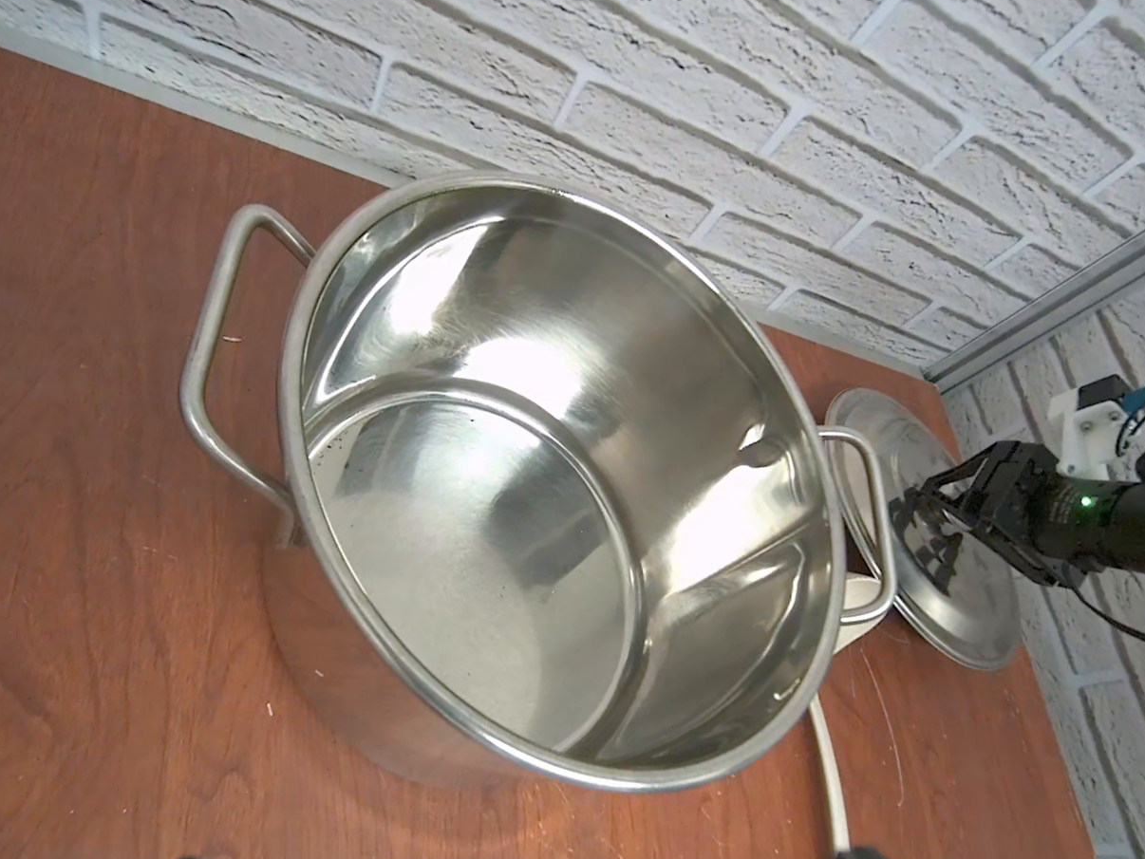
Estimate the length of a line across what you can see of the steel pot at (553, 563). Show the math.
Actual size: about 24.7 cm
Edge pixels: (490, 173), (582, 783)
Size in the image = sqrt((582 - 490)^2 + (783 - 173)^2) = 617 px
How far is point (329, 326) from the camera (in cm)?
26.7
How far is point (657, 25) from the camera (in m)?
0.436
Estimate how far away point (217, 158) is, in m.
0.424
